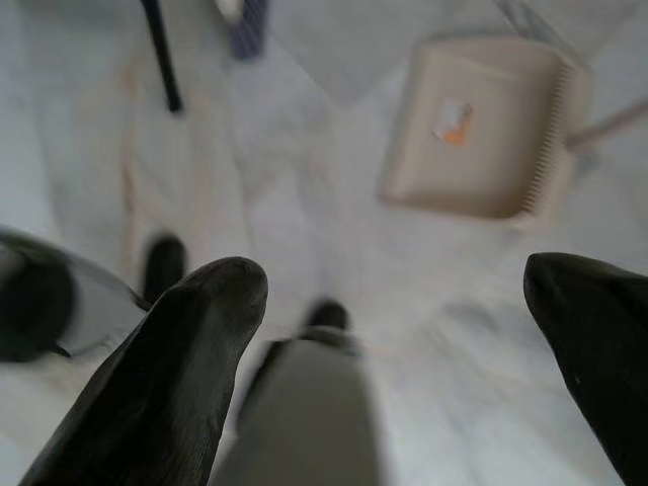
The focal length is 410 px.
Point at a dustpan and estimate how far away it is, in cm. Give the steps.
Pixel: (486, 131)
Edge pixels: (401, 105), (563, 148)
Apparent size = sqrt((563 - 401)^2 + (148 - 105)^2) = 168 px
True size: about 23.6 cm
Distance from the camera = focal length * true size / apparent size = 410 * 23.6 / 168 = 57.6 cm
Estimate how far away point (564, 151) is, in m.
0.525
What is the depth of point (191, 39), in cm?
64.6
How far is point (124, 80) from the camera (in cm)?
65.3
